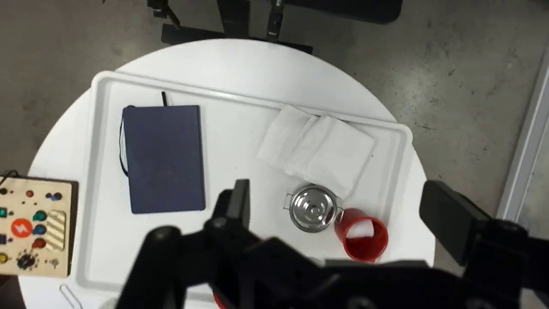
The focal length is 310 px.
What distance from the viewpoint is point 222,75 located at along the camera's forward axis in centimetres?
63.3

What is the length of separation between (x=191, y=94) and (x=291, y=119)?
20.6 centimetres

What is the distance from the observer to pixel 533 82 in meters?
1.504

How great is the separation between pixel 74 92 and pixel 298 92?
115.8 centimetres

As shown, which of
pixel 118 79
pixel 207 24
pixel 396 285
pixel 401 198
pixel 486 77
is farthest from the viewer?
pixel 486 77

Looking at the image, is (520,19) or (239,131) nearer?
(239,131)

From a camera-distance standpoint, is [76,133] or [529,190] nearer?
[76,133]

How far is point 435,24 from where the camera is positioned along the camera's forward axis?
4.683 feet

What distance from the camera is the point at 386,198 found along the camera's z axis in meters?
0.692

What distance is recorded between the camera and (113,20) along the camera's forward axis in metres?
1.321

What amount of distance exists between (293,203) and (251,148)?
14.3 centimetres

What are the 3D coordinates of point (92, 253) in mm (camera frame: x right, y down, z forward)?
(-381, 205, 657)

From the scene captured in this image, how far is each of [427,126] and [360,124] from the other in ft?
3.293

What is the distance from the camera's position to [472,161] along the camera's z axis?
1.535 metres

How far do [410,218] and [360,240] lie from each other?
0.420ft

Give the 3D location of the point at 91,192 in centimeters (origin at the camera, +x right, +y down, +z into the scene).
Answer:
(-36.7, 7.5, 62.9)

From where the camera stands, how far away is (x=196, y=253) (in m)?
0.109

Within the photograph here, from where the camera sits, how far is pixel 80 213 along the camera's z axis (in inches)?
24.47

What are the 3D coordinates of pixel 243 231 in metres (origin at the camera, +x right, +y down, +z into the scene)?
(-0.011, 0.027, 0.112)

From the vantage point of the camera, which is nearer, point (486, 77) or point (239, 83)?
point (239, 83)

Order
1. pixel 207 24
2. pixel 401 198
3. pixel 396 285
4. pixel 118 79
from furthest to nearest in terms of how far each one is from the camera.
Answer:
1. pixel 207 24
2. pixel 401 198
3. pixel 118 79
4. pixel 396 285

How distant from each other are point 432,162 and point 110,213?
55.40 inches

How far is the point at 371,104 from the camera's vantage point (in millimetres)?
666
